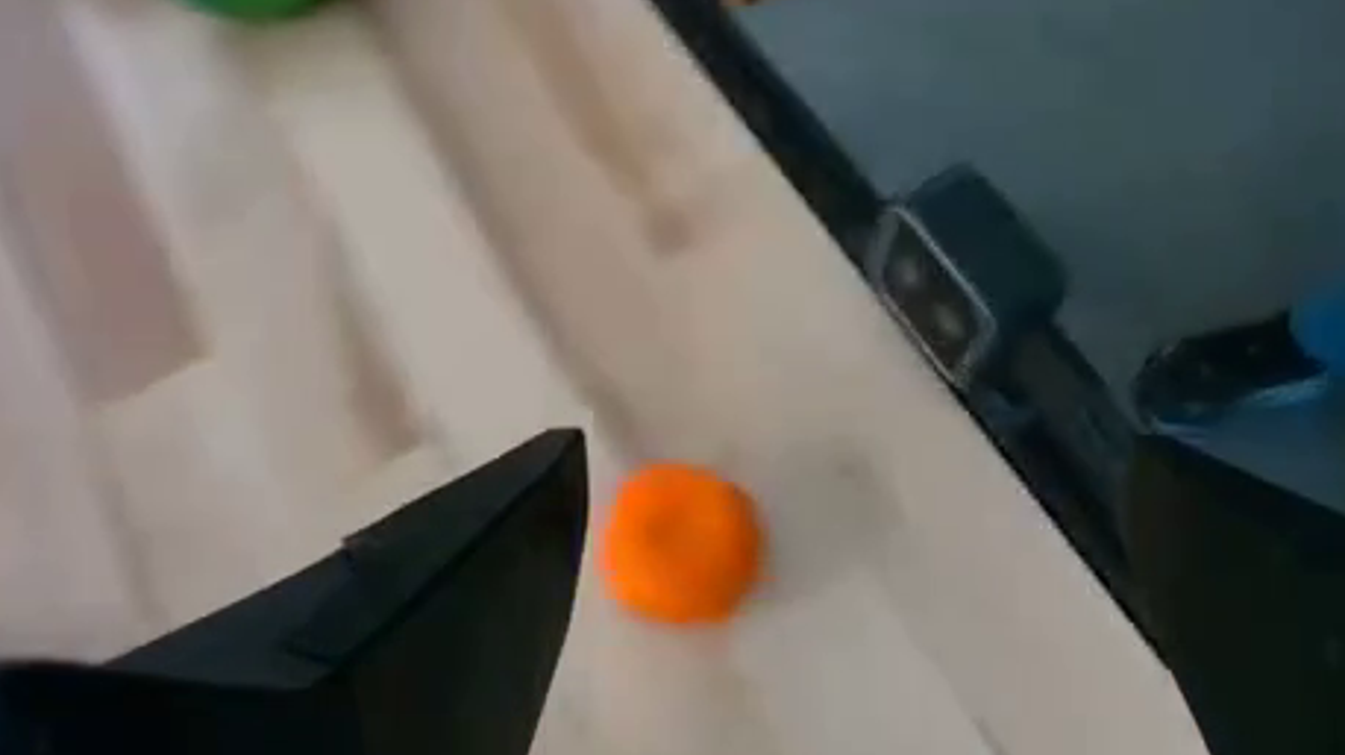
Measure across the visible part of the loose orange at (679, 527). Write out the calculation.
True size: about 3.9 cm
Opposite edges: (679, 465), (679, 624)
Apparent size = 624 - 465 = 159 px
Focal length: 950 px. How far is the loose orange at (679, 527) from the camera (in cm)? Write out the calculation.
Distance from the camera = focal length * true size / apparent size = 950 * 3.9 / 159 = 23.3 cm
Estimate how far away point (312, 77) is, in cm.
34.4
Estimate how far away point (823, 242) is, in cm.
31.0
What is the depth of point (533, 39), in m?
0.349
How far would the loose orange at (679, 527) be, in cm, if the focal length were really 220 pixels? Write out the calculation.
Distance from the camera = focal length * true size / apparent size = 220 * 3.9 / 159 = 5.4 cm
